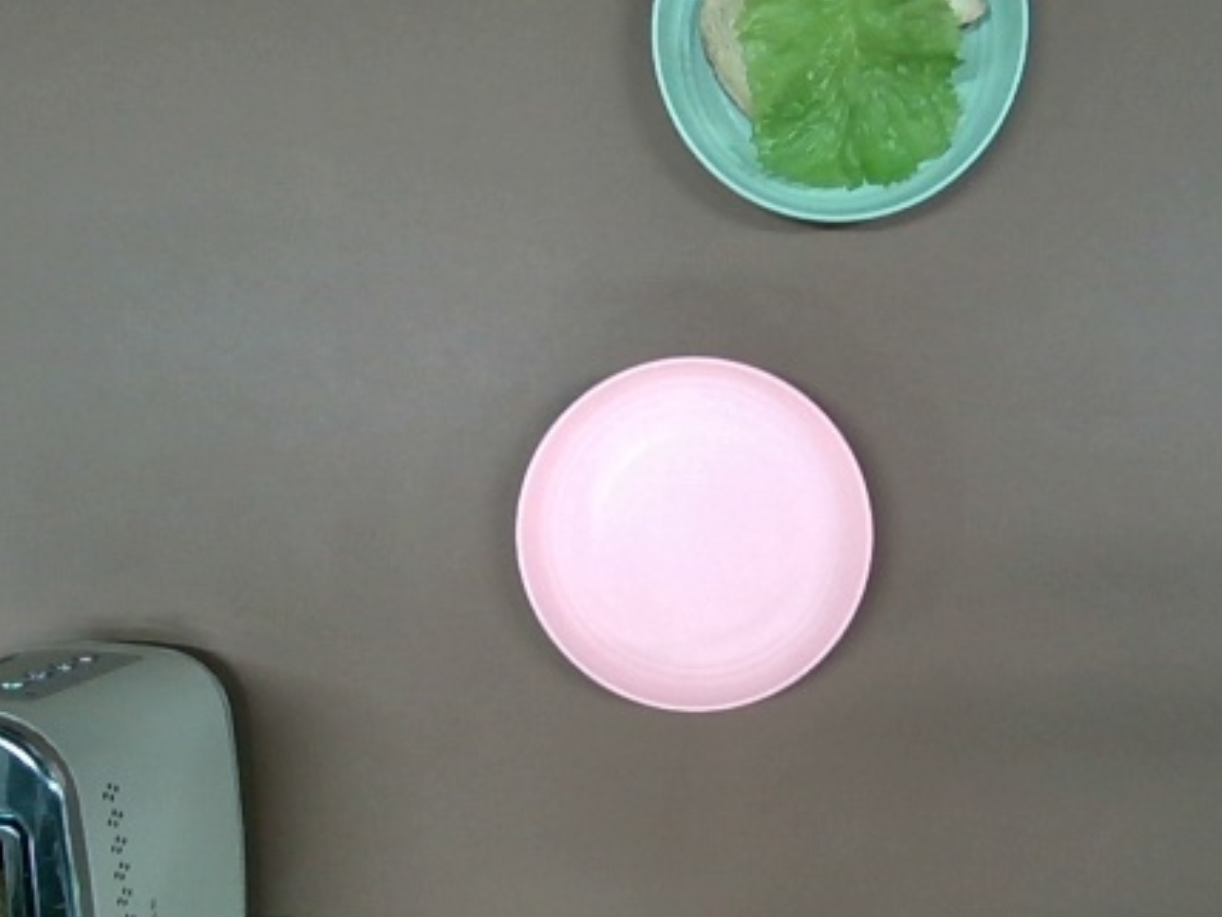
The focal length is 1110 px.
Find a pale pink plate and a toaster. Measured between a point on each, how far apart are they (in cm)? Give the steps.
Pale pink plate: at (693, 496), depth ≈ 62.9 cm
Toaster: at (66, 773), depth ≈ 49.9 cm
Gap across the image ≈ 31.5 cm
Depth gap = 62.9 - 49.9 = 13.0 cm
Total distance = sqrt(gap across the image^2 + depth gap^2) = sqrt(31.5^2 + 13.0^2) = 34.1 cm
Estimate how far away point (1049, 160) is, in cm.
60.2
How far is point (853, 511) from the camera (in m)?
0.62
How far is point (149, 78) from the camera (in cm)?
61.3
